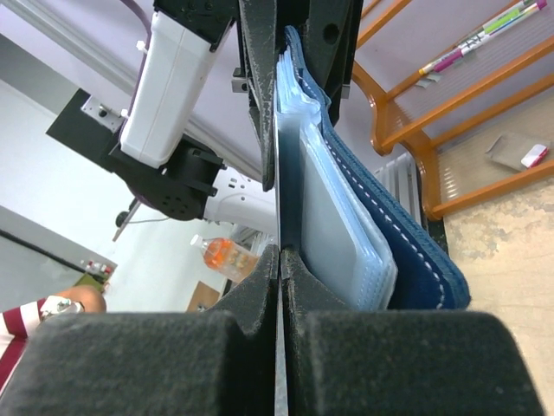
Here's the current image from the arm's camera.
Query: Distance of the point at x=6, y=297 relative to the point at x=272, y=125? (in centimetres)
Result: 289.5
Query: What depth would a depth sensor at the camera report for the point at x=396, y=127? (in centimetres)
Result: 56.0
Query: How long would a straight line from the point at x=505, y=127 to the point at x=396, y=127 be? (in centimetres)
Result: 17.4
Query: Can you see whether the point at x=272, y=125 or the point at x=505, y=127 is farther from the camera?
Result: point at x=505, y=127
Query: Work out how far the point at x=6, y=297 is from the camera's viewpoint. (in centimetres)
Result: 228.5
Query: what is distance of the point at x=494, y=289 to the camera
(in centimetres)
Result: 42.8
